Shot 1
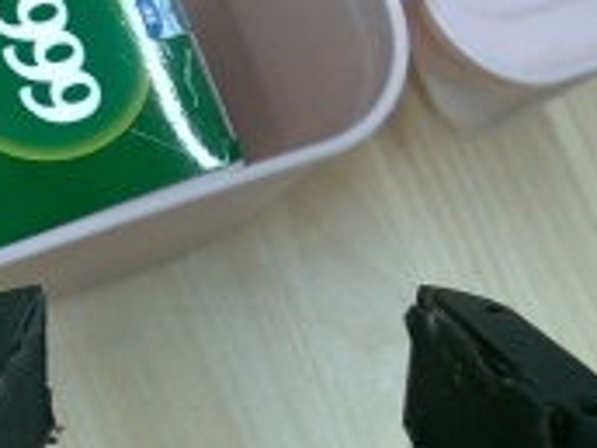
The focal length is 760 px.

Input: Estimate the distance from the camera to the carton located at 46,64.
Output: 188 mm.
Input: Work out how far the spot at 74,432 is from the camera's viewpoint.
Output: 243 mm.
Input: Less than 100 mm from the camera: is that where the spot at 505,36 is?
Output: Nope.
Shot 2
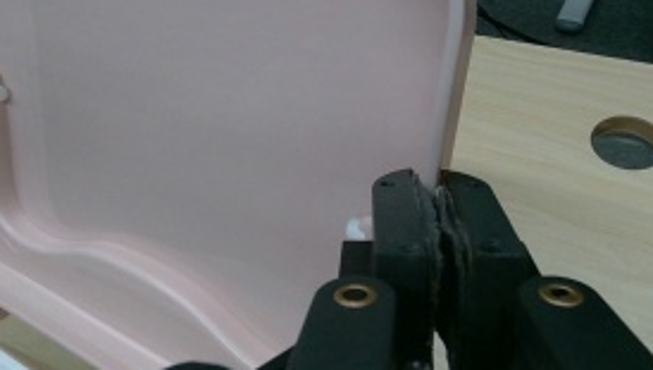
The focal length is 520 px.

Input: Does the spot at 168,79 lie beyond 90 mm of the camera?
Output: Yep.
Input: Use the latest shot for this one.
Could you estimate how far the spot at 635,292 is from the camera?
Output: 277 mm.
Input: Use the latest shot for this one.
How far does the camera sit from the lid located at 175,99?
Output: 184 mm.
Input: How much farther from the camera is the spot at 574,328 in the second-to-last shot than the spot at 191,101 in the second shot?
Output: 130 mm.
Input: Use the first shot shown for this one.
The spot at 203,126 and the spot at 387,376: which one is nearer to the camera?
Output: The spot at 203,126.
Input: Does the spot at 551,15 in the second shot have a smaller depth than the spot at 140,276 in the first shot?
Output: Nope.
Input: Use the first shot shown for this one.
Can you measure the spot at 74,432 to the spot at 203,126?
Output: 117 mm.
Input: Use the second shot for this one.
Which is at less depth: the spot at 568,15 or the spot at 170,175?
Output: The spot at 170,175.
